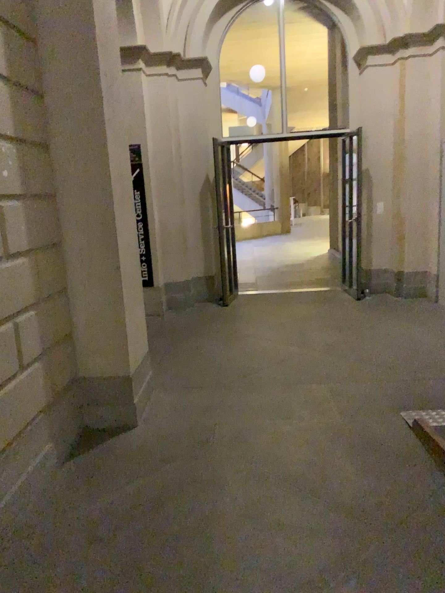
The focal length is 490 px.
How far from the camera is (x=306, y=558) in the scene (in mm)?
1952

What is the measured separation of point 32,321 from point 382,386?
95.2 inches

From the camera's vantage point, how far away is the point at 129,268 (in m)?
3.23

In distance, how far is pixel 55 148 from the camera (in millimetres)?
2906

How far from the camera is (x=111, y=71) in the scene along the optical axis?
3117 millimetres

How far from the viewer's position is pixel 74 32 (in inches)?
110

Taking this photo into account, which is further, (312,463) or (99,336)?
(99,336)

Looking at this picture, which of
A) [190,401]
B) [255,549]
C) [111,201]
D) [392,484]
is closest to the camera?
[255,549]

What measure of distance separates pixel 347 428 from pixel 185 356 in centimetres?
191

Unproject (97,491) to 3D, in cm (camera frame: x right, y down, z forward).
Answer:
(-63, 101, 248)

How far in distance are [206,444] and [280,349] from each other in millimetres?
1807

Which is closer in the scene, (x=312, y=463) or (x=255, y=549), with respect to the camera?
(x=255, y=549)

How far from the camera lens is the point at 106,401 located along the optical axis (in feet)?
10.5

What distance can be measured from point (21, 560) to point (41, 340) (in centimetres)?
104

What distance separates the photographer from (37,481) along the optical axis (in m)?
2.56

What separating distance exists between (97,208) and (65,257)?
1.16ft

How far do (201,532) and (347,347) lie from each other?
2688mm

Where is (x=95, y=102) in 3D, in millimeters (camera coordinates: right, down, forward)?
(-733, -1090, 2850)

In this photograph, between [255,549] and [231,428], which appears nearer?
[255,549]

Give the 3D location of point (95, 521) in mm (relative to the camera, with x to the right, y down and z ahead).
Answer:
(-579, 1058, 2250)

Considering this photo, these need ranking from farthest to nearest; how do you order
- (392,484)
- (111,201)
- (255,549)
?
(111,201) → (392,484) → (255,549)

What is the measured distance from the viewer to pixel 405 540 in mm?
2023

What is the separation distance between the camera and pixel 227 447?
9.35 feet
